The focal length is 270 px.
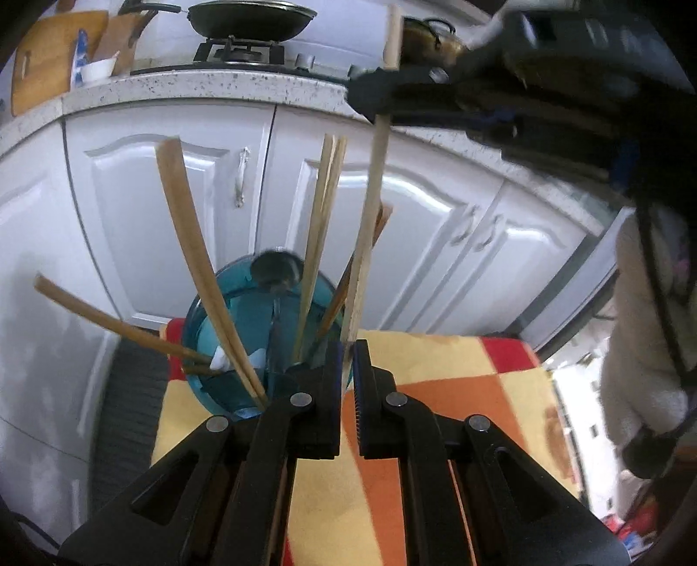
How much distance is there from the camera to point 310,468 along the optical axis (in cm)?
21.5

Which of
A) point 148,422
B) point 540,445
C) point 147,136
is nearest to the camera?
point 540,445

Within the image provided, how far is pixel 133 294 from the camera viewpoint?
1.856ft

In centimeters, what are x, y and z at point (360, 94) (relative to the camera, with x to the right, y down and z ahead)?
(0.5, -6.7, 7.7)

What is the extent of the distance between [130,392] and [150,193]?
58.3 centimetres

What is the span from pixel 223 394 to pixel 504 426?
14.22 inches

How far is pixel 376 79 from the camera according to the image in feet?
0.230

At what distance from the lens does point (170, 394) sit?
221 millimetres

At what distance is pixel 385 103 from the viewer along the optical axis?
7.4cm

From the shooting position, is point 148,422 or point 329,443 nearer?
point 329,443

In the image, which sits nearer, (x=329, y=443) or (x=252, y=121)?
(x=329, y=443)

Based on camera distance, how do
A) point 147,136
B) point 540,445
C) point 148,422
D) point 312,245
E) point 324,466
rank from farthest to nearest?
point 148,422 > point 147,136 > point 540,445 > point 324,466 > point 312,245

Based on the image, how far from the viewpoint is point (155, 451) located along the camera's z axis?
17.3cm

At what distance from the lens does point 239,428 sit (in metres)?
0.071

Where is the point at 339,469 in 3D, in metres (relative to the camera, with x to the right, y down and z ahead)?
(-0.005, 0.183, 0.220)

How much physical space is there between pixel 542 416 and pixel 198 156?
28.02 inches

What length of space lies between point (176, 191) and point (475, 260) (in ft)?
2.091

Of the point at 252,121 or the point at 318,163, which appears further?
the point at 318,163

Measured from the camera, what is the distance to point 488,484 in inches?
1.73

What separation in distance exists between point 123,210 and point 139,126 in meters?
0.190

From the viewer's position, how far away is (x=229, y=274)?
0.605ft

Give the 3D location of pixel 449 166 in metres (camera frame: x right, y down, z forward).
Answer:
(0.185, -0.209, 0.416)

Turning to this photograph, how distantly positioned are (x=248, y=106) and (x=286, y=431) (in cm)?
40.9
